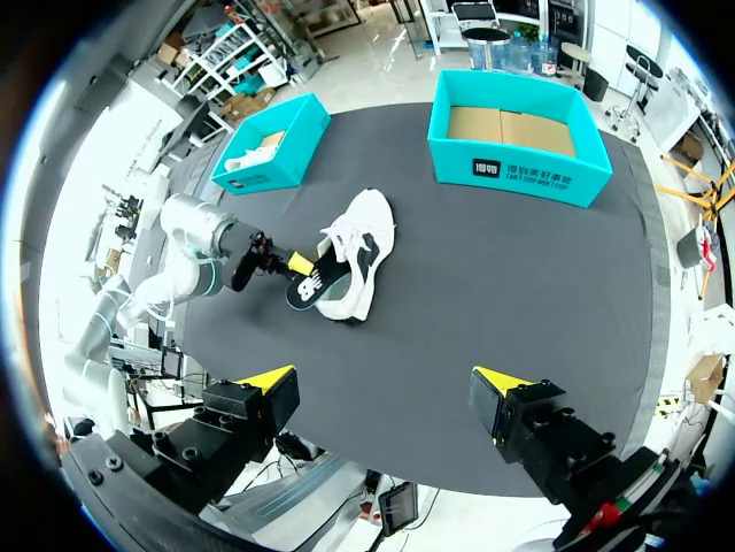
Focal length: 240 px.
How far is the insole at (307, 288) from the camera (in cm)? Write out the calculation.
True size ≈ 11.8 cm
Opposite edges: (289, 304), (337, 262)
Size in pixels = √((337 - 289)² + (304 - 262)²) = 64 px
Depth = focal length · true size / size in pixels = 240 · 11.8 / 64 = 44.2 cm
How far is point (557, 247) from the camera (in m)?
0.40
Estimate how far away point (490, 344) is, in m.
0.41
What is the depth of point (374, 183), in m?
0.56
